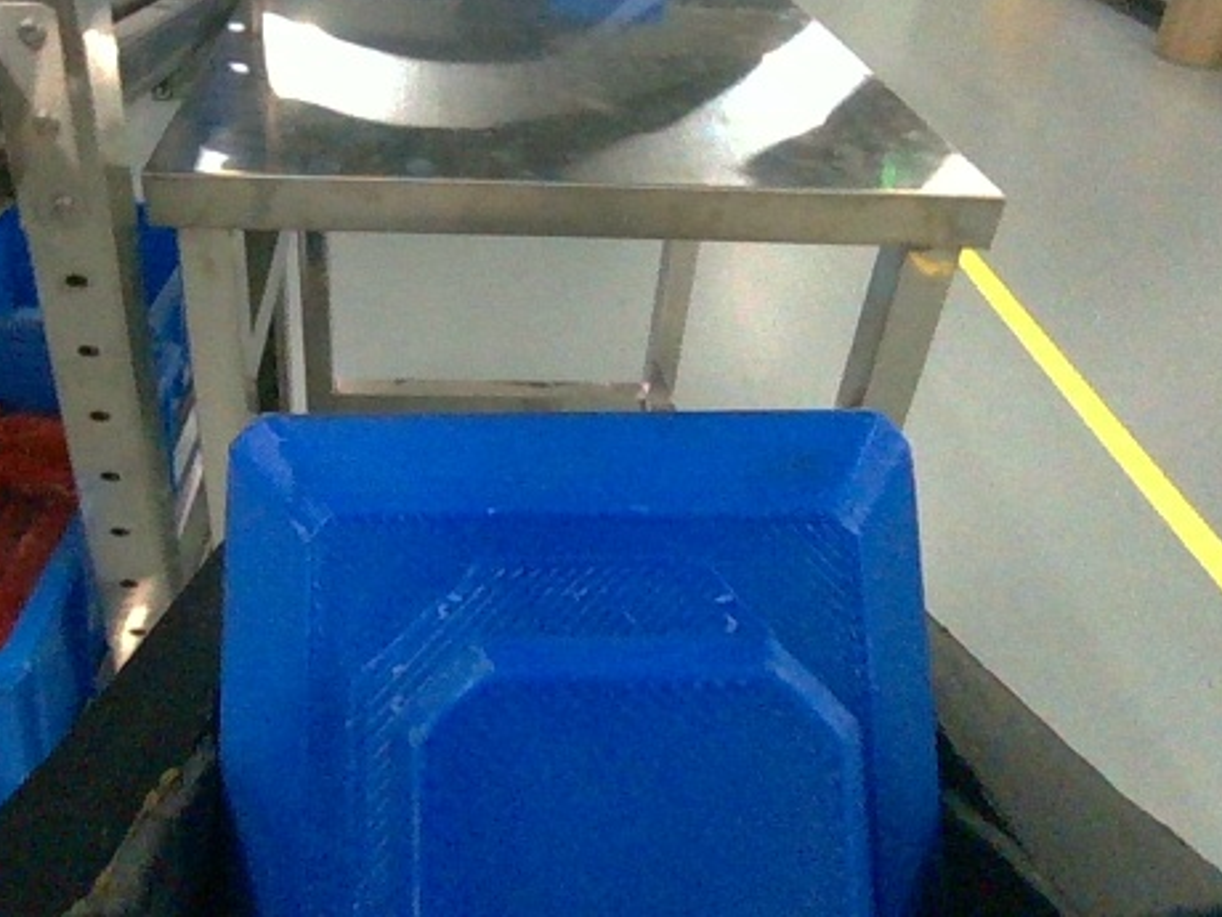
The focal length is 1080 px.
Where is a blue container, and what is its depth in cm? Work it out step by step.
Location: (553, 663)
Opposite edges: (224, 664), (925, 664)
Size in pixels = 925 − 224 = 701 px
Real size ≈ 4.3 cm
Distance = focal length × real size ÷ size in pixels = 1080 × 4.3 ÷ 701 = 6.6 cm
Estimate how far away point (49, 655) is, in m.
0.75
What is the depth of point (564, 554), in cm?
6.4
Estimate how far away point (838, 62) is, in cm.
90.8
